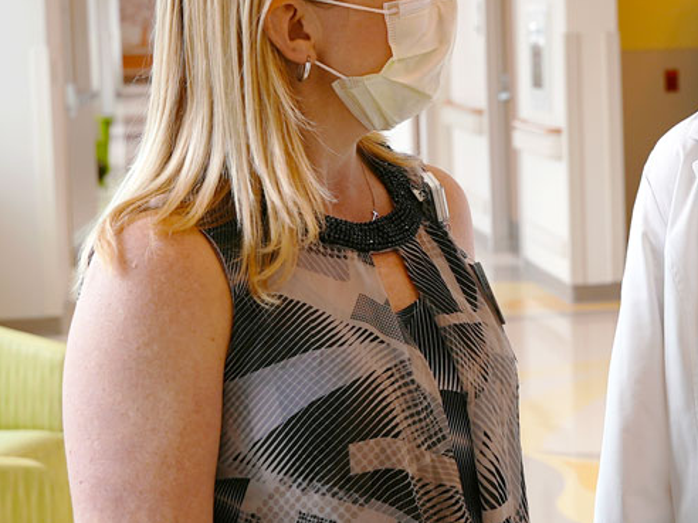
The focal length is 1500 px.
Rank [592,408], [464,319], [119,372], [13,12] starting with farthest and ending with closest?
[13,12] → [592,408] → [464,319] → [119,372]

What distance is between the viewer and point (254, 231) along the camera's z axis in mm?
1335

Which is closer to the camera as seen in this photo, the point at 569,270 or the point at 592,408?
the point at 592,408

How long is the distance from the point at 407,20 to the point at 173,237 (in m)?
0.36

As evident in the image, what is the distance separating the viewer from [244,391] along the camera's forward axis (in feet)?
4.36

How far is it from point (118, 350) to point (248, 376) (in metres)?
0.12

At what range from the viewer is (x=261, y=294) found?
1328 mm

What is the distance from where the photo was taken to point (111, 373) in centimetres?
127

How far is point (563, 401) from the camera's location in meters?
6.60

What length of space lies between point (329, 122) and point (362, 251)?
14cm

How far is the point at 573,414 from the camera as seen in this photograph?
6385 mm

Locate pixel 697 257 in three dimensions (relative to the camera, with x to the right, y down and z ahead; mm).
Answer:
(391, -4, 1654)

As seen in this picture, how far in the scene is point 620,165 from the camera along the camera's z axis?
8.88 meters

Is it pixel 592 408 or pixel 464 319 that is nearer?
pixel 464 319

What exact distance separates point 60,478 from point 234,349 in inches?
135

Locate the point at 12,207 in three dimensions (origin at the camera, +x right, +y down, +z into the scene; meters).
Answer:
(-1.89, -0.31, 8.81)

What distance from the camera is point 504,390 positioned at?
5.00 ft

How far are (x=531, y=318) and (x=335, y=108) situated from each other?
7.23 m

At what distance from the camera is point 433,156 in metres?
13.0

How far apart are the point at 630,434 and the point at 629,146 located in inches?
315

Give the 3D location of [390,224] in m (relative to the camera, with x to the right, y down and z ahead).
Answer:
(0.04, -0.04, 1.50)

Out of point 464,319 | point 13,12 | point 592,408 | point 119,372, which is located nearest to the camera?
point 119,372

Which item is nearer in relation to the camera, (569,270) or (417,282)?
(417,282)
